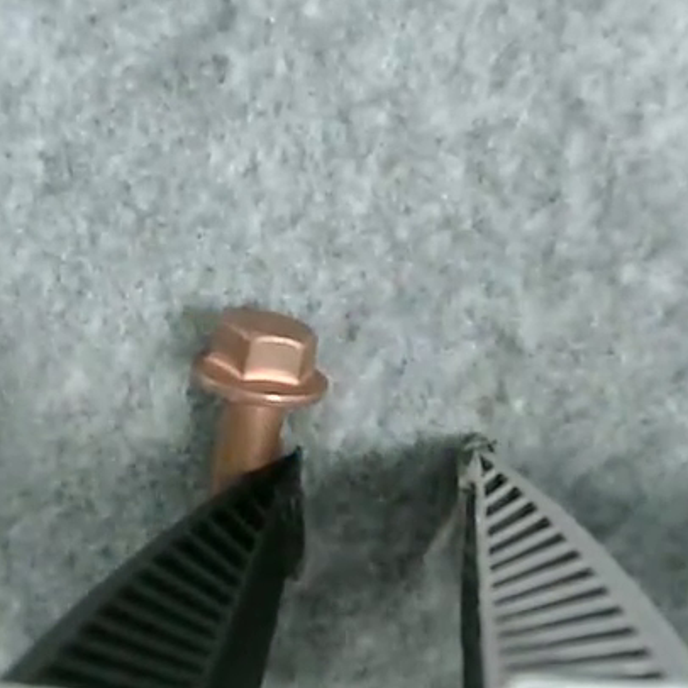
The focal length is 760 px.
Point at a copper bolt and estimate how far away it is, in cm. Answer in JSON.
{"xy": [258, 366], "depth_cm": 10.6}
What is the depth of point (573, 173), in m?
0.109
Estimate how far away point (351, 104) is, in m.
0.111
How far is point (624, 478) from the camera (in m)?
0.116
